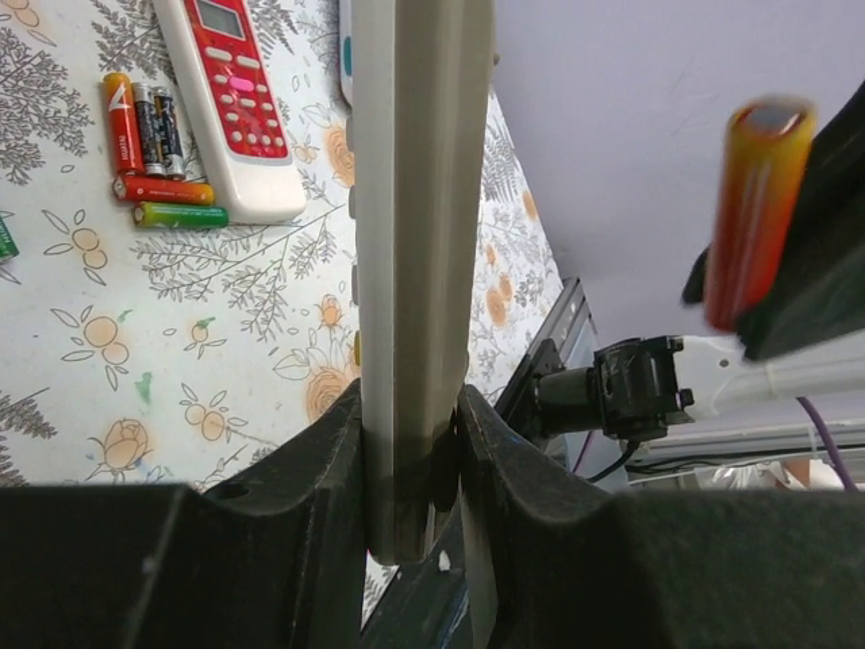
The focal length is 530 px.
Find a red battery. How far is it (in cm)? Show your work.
Pixel: (115, 84)
Edges: (116, 74), (130, 173)
Span in the image = √((130 − 116)² + (173 − 74)²) = 100 px
True span ≈ 4.3 cm
Distance from the camera = focal length × true span / span in the image = 530 × 4.3 / 100 = 22.8 cm
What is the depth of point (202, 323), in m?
0.240
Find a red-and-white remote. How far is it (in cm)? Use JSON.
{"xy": [218, 60], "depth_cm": 25.9}
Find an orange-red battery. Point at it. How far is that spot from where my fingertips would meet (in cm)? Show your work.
Where the fingertips would meet: pixel (417, 393), depth ≈ 14.9 cm
Orange-red battery: pixel (771, 134), depth ≈ 7.0 cm
Ahead = object depth − fingertip depth = 7.0 − 14.9 = -7.9 cm
Right of the fingertips ≈ 4.8 cm
Down from the fingertips ≈ -4.4 cm
Total distance = √(ahead² + right² + down²) = √((-7.9)² + 4.8² + (-4.4)²) = 10.2 cm
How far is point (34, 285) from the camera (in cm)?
18.5
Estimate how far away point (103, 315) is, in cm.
20.4
